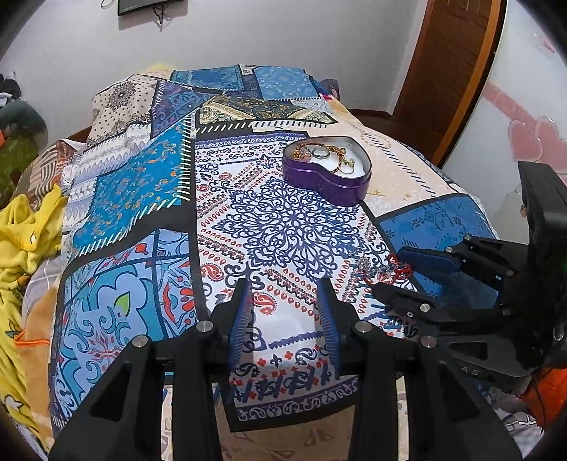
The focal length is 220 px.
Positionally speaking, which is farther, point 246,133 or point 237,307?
point 246,133

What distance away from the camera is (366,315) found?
14.6 centimetres

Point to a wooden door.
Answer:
[454, 57]

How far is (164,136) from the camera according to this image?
267 mm

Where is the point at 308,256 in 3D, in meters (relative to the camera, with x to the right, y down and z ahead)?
(0.020, 0.022, 0.183)

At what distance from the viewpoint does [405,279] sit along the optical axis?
0.545 ft

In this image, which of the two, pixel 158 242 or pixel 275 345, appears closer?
pixel 275 345

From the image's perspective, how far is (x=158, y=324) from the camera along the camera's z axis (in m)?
0.118

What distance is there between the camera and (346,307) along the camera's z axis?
0.295 feet

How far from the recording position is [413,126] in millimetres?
1639

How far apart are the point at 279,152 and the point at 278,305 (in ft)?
0.702

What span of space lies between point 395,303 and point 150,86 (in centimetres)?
65.7

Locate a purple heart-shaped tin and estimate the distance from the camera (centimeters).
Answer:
(329,173), 20.6 centimeters

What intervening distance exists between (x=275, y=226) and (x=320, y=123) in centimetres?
24.7

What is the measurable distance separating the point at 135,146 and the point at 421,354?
0.510 m

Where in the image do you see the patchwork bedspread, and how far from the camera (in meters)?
(147, 184), 0.208 meters

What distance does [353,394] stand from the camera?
0.099m

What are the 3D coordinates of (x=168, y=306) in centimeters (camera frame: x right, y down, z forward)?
(-7.3, 4.9, 12.3)

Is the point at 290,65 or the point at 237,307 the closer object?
the point at 237,307

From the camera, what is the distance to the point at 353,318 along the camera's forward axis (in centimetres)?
8.2
